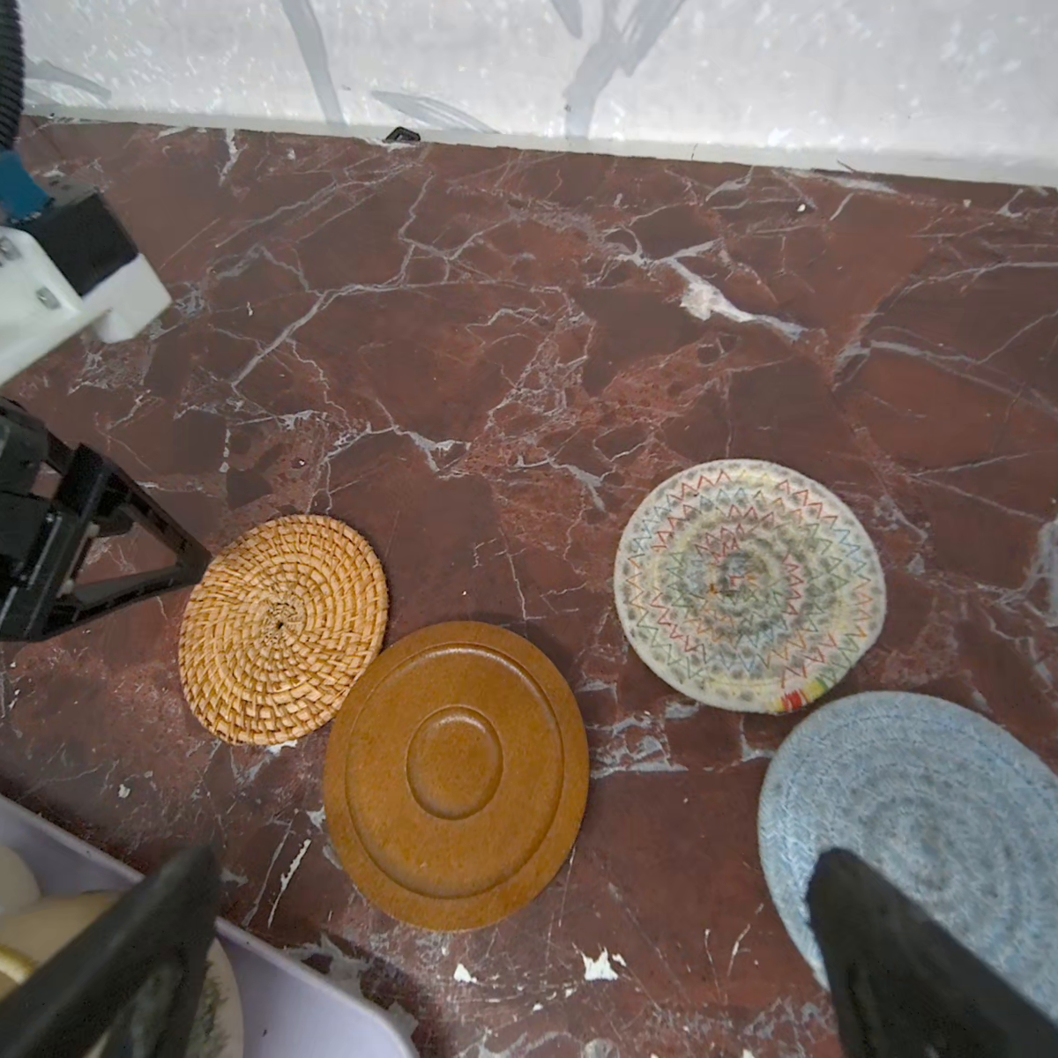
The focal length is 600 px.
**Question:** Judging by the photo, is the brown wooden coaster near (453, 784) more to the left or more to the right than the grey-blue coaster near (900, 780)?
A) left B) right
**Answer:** A)

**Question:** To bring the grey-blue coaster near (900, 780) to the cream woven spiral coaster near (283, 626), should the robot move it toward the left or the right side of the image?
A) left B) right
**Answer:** A)

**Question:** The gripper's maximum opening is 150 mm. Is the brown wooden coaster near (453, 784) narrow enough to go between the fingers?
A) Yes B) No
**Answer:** A)

